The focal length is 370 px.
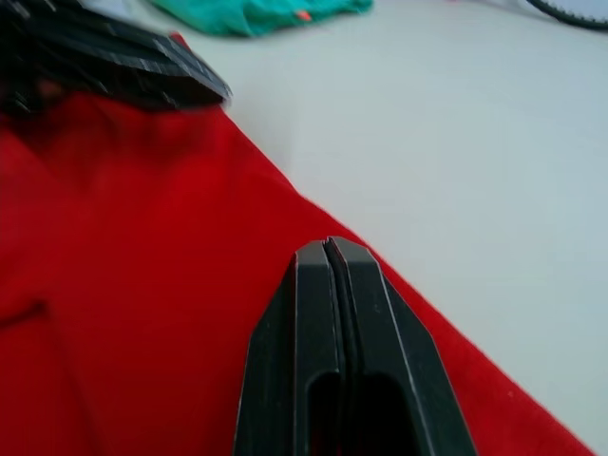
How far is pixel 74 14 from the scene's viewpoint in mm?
129

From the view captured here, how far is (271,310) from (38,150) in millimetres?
140

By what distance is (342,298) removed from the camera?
0.07m

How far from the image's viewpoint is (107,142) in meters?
0.16

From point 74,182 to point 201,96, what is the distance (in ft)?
0.20

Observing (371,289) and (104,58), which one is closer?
(371,289)

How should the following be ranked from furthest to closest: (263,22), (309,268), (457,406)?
(263,22) → (309,268) → (457,406)

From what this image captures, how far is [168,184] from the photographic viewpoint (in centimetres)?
14.6

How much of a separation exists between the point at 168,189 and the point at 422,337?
0.11m

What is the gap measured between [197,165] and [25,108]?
76mm

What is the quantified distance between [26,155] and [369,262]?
0.14 metres

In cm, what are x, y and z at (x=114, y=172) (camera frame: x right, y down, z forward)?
(-7.7, -2.1, 15.0)

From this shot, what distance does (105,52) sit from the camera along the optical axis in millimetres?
130

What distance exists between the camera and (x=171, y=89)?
0.14 m

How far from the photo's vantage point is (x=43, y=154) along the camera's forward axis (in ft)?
0.49

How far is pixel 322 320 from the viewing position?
0.06 metres

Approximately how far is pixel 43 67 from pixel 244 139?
0.264 ft

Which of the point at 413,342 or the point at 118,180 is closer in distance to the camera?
the point at 413,342

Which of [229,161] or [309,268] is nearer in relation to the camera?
[309,268]

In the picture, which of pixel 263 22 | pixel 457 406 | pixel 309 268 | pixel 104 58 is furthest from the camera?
pixel 263 22

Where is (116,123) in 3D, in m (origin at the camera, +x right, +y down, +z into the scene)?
(-0.086, -0.046, 0.168)

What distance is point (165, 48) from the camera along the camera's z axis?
13.6cm

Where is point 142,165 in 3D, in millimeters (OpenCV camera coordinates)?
(-67, -24, 153)
